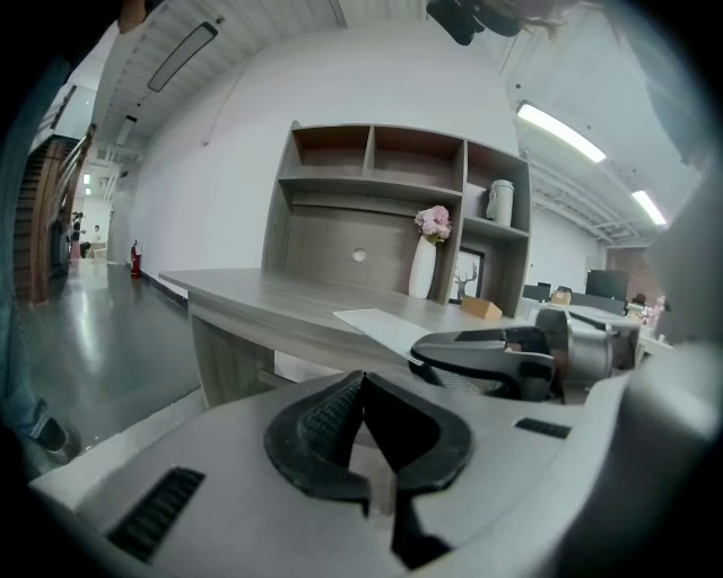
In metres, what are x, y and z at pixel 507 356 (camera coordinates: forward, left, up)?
(0.083, -0.092, -0.042)

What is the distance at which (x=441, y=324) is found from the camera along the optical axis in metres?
0.272

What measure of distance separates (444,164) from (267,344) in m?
0.791

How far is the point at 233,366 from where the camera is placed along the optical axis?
42.7cm

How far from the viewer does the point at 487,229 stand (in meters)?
0.467

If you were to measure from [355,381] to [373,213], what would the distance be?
0.605 m

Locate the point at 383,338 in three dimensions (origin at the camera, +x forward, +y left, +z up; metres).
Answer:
(0.173, -0.025, -0.051)

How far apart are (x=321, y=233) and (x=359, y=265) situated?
19.9 cm

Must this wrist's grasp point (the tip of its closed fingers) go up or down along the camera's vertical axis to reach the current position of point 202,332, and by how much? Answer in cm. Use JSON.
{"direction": "down", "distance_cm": 5.1}

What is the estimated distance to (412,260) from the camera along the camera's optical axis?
0.598 m

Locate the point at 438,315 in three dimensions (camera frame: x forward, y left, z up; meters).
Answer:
(0.334, -0.164, -0.056)

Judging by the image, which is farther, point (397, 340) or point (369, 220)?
point (369, 220)

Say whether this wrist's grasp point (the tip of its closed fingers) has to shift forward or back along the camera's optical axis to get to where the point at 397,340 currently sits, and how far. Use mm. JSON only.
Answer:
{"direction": "forward", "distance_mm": 61}

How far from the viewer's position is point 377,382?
9.3 cm

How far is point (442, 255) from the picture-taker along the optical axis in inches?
21.23

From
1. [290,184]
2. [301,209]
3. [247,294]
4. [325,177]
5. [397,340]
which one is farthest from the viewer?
[301,209]

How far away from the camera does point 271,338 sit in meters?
0.248

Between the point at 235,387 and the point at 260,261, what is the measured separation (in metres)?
0.455

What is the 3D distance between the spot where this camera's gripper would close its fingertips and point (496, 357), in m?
0.083

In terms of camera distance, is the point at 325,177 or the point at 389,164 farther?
the point at 389,164

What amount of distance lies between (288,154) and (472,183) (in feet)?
2.295

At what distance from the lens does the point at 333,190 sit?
56.3cm

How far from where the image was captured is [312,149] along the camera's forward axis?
591 mm

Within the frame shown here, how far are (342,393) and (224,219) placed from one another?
1.879 ft

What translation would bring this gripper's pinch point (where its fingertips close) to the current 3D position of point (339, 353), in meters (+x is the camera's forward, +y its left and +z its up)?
(0.126, 0.037, -0.040)

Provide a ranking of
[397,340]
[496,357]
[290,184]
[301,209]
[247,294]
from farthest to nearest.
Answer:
1. [301,209]
2. [290,184]
3. [247,294]
4. [397,340]
5. [496,357]

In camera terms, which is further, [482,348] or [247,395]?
[247,395]
